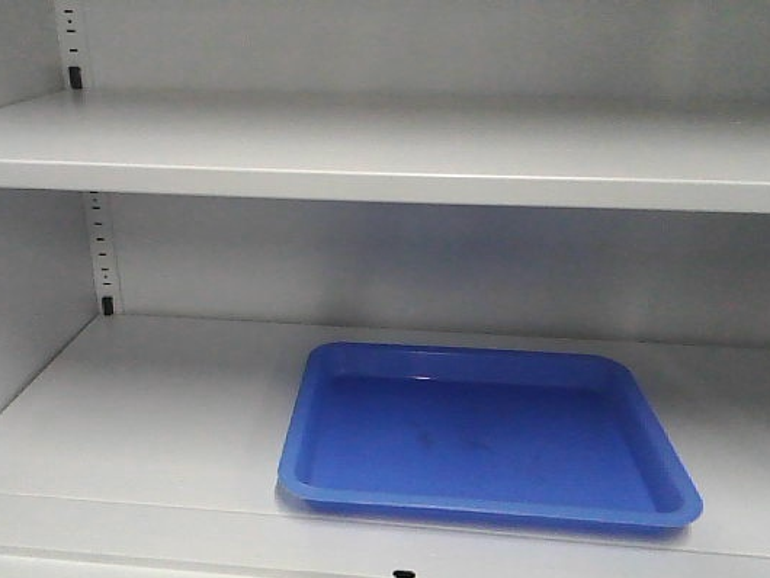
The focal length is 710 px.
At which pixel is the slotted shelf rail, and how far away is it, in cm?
(71, 31), 79.8 cm
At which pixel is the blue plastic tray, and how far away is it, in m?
(506, 433), 0.678 m
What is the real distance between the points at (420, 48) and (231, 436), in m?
0.459
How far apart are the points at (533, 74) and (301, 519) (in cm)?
53.1
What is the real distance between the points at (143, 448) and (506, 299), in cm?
46.8
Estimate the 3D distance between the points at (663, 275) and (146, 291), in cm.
63.9
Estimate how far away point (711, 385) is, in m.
0.768
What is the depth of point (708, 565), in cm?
53.4
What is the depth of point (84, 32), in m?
0.798
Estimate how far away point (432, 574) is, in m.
0.527
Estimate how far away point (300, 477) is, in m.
0.580
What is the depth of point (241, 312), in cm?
92.7
